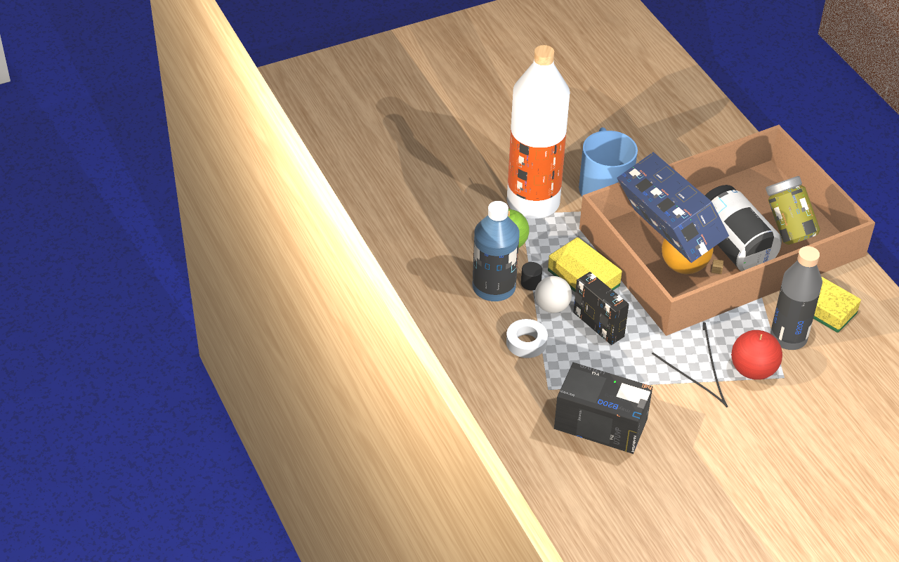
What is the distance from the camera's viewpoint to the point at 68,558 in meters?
3.112

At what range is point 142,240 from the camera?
3685 millimetres

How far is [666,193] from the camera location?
2562mm

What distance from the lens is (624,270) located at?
8.579 ft

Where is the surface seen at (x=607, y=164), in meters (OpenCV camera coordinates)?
(0.265, -0.194, 2.800)

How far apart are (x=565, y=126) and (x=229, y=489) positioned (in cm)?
107.0

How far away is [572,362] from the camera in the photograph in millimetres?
2421

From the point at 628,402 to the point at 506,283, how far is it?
0.316 metres

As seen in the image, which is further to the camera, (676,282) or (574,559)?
(676,282)

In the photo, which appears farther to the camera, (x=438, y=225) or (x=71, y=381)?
(x=71, y=381)

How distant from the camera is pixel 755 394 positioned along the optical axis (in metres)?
2.484

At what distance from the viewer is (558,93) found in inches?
100.96

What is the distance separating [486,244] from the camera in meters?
2.521

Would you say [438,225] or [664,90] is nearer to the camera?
[438,225]

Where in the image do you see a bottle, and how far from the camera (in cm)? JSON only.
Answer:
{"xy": [495, 254], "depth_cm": 252.9}

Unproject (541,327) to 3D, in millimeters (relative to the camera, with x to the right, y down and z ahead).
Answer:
(139, 70, 2543)

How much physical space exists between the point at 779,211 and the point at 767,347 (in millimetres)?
249

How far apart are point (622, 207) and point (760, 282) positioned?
270 millimetres
